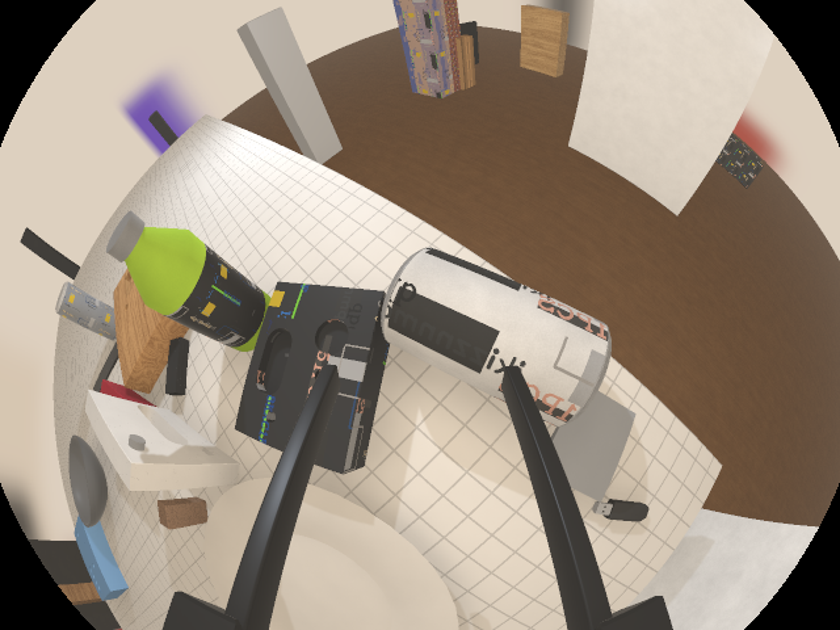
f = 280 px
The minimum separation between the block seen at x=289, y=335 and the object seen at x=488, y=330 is 5 millimetres.
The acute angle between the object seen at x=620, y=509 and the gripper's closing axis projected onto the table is 20 deg.
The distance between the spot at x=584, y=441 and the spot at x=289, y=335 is 217 millimetres.
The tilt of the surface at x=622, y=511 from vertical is 89 deg.
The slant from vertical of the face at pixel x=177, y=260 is 30 deg.
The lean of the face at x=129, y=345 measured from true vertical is 90 deg.
